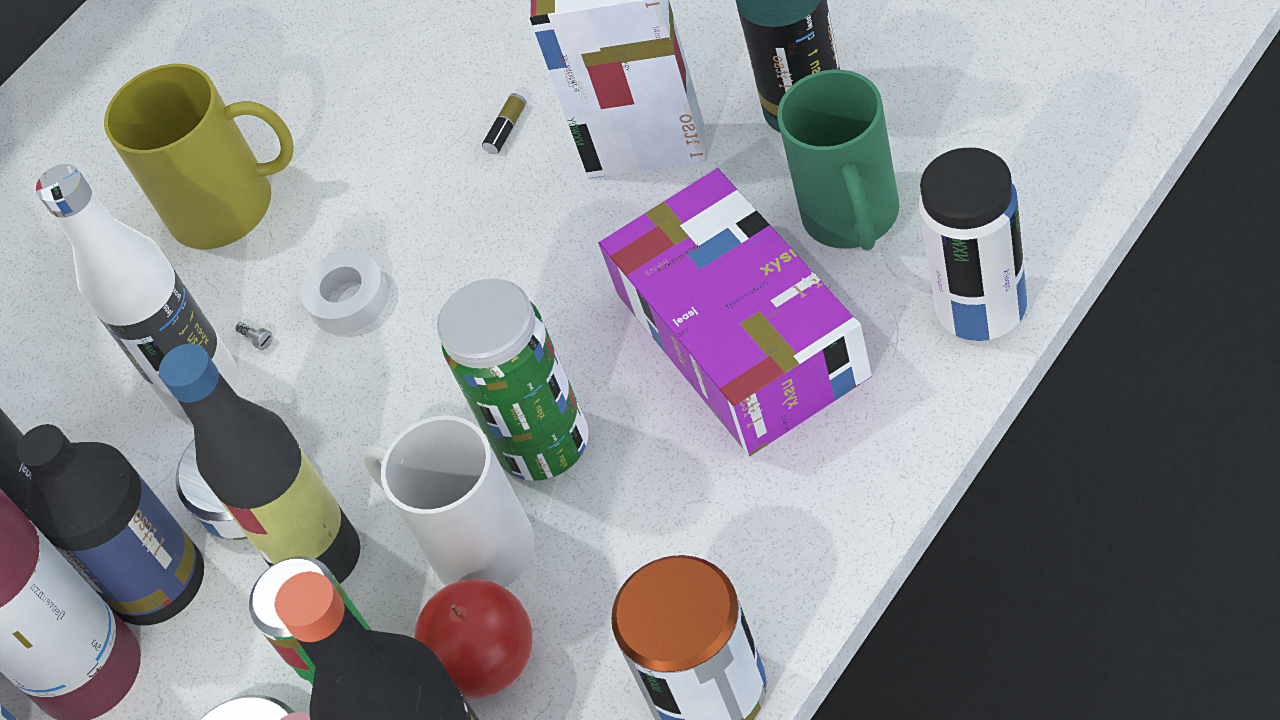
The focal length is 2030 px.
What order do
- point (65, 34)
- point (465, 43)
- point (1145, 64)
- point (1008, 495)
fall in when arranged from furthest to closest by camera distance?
1. point (1008, 495)
2. point (65, 34)
3. point (465, 43)
4. point (1145, 64)

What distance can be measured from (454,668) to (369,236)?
16.05 inches

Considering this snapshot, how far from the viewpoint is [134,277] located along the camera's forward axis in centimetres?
133.3

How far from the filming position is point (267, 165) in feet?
5.018

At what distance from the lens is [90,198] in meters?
1.290

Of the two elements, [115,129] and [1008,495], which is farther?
[1008,495]

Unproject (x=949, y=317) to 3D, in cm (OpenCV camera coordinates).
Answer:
(20.3, -2.8, 133.0)

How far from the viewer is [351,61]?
63.71 inches

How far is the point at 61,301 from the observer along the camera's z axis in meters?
1.539

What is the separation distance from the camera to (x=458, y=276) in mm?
1470

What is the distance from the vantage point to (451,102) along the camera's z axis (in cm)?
156.9

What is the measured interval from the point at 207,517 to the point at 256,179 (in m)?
0.296

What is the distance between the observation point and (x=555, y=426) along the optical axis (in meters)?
1.311

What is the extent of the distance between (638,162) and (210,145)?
0.310 m

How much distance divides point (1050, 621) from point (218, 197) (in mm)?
1025

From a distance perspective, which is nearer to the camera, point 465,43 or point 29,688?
point 29,688

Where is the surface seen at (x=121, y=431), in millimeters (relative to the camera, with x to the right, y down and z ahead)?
(-373, 51, 1455)
